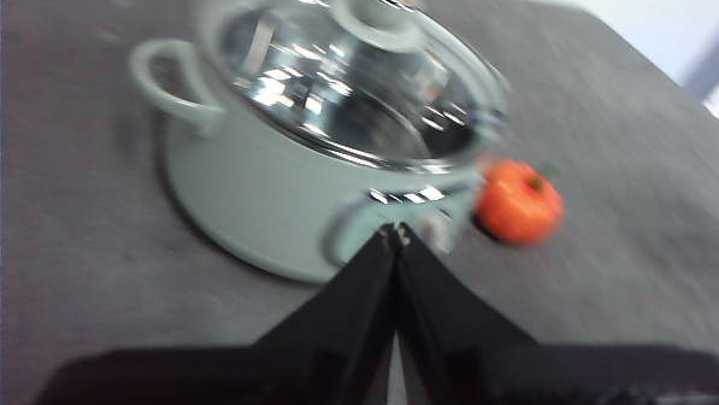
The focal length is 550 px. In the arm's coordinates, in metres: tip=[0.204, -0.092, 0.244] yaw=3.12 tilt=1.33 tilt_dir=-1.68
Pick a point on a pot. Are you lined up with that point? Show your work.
Pot: at (278, 191)
Spot straight below the gripper: below the picture
Error right in the picture ≈ -0.022 m
Error up in the picture ≈ 0.162 m
Picture right, in the arm's axes = (cos(yaw), sin(yaw)) = (cos(3.12), sin(3.12)) = (-1.000, 0.022)
Picture up, in the arm's axes = (-sin(yaw), cos(yaw)) = (-0.022, -1.000)
Move = error right * picture right + error up * picture up = -0.022 * (-1.000, 0.022) + 0.162 * (-0.022, -1.000) = (0.018, -0.162) m
Goal = tip + move = (0.204, -0.092) + (0.018, -0.162) = (0.222, -0.254) m
Distance to move = sqrt(0.018^2 + (-0.162)^2) = 0.163 m
Lined up (within 0.02 m)? 0.163 >= 0.02, so no
